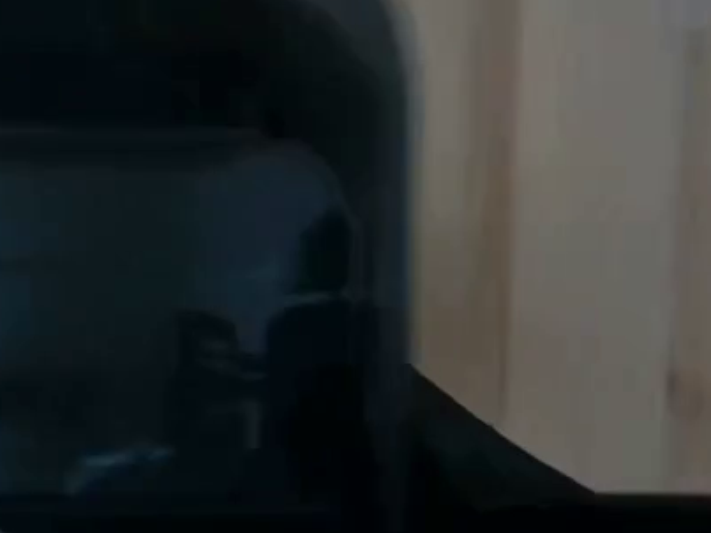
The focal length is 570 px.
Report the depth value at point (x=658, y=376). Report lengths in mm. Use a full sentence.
The camera is separated from point (x=658, y=376) by 172 mm.
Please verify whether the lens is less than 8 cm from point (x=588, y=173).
no
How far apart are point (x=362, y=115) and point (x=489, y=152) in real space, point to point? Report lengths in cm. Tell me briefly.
Straight-line distance, point (x=362, y=115) to point (x=489, y=152): 3.9 cm.
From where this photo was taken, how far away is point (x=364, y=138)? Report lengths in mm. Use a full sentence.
Relative to the camera, point (x=364, y=138) sits at a depth of 175 mm.
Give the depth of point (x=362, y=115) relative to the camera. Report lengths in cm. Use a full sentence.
The distance between the lens and point (x=362, y=115) is 17.5 cm.
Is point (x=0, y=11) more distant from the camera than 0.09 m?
yes
